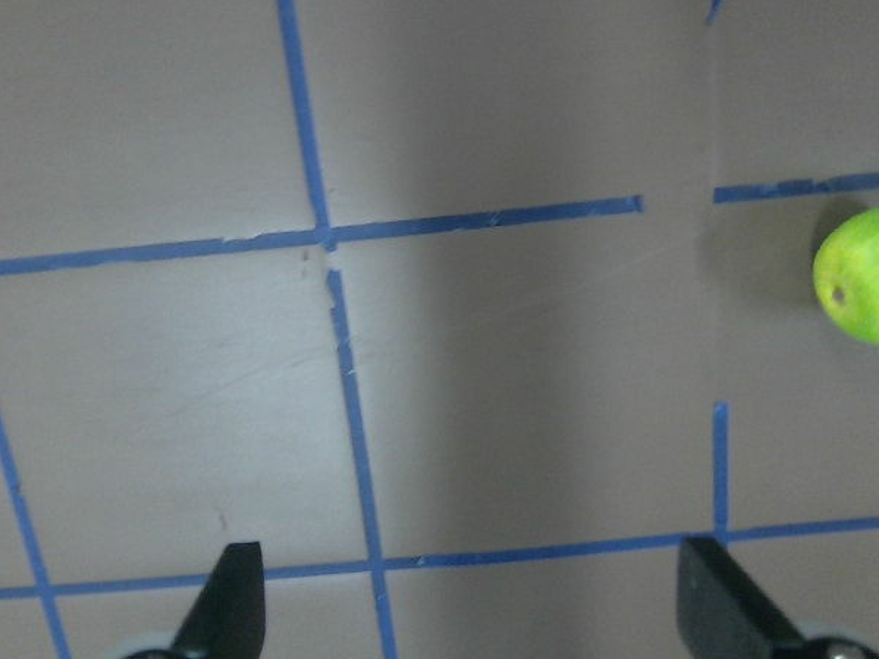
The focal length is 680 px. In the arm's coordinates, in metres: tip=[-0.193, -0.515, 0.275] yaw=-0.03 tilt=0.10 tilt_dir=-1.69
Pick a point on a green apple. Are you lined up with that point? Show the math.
Green apple: at (847, 256)
Spot straight below the gripper: (439, 310)
Offset right in the picture ~ 0.225 m
Offset up in the picture ~ 0.036 m
Picture right, in the arm's axes = (cos(yaw), sin(yaw)) = (cos(-0.03), sin(-0.03)) = (1.000, -0.030)
Picture up, in the arm's axes = (-sin(yaw), cos(yaw)) = (0.030, 1.000)
Move = offset right * picture right + offset up * picture up = 0.225 * (1.000, -0.030) + 0.036 * (0.030, 1.000) = (0.226, 0.029) m
Target = tip + move = (-0.193, -0.515) + (0.226, 0.029) = (0.033, -0.486) m
Length of the move = sqrt(0.226**2 + 0.029**2) = 0.228 m
Lined up (within 0.02 m)? 0.228 >= 0.02, so no
